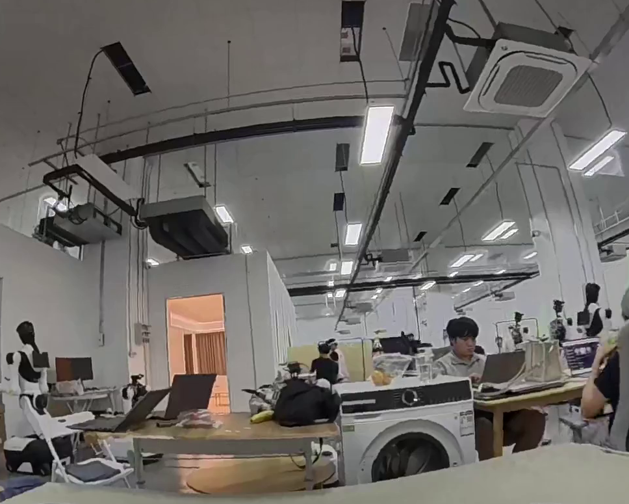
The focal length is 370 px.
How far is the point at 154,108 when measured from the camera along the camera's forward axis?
18.595 feet

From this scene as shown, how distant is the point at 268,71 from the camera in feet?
17.57

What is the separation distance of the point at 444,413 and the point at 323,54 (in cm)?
524.9

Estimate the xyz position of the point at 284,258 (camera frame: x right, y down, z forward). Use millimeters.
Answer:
(-775, 159, 9553)

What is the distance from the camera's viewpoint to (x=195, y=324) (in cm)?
656.7

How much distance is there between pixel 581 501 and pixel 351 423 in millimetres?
947

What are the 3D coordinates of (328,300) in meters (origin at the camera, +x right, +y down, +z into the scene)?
(0.355, 1.201, 9.257)

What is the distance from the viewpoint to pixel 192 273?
21.731 feet

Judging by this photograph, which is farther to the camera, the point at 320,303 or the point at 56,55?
the point at 320,303

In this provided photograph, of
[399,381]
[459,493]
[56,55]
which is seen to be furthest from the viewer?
[56,55]

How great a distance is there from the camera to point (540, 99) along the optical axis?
10.532ft

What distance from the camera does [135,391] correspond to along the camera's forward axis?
10.968 feet

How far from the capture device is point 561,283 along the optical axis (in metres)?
5.81

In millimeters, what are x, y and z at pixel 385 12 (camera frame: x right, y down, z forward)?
(986, -3334, 4445)

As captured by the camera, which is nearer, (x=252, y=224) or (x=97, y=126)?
(x=97, y=126)

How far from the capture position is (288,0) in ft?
13.60

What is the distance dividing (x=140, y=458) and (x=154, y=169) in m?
6.40

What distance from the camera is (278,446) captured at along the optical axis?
118.5cm

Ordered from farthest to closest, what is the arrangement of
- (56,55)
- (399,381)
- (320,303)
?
(320,303) > (56,55) > (399,381)

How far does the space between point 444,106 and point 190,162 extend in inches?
199.89

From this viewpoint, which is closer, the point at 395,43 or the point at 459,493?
the point at 459,493

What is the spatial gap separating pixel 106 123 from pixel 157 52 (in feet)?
6.05

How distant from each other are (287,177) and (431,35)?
5709 millimetres
